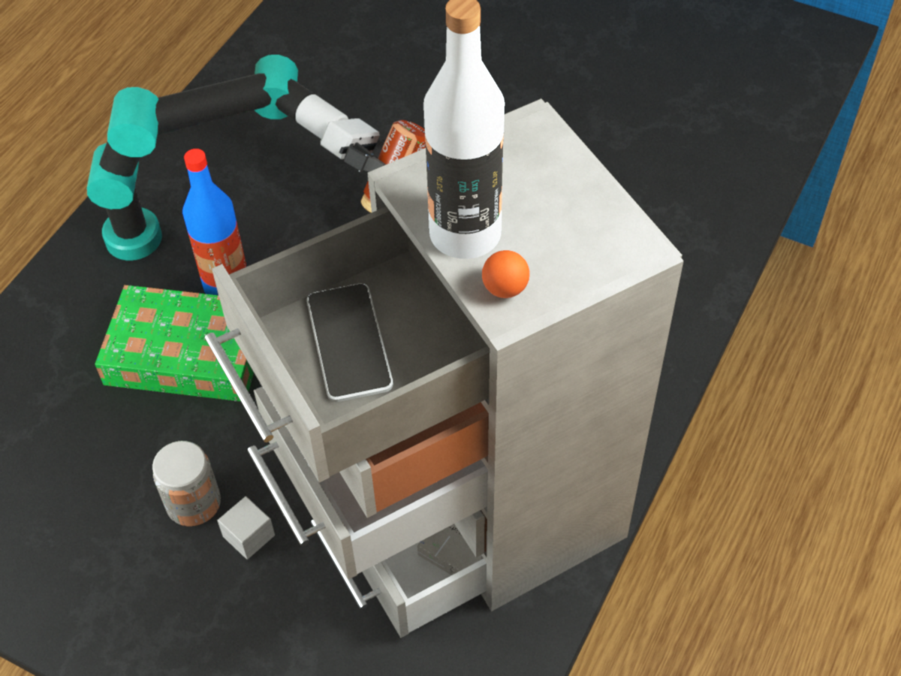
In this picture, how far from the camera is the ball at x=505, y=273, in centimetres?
Approximately 130 cm.
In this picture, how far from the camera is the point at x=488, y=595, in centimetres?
Approximately 178 cm.
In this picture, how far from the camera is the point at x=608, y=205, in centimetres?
Approximately 141 cm.
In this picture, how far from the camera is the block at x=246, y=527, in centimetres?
Approximately 183 cm.
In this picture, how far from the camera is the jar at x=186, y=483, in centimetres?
Approximately 180 cm.
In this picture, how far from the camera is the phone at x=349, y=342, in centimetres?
Approximately 144 cm.
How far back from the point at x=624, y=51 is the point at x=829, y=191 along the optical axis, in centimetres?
40 cm, approximately.
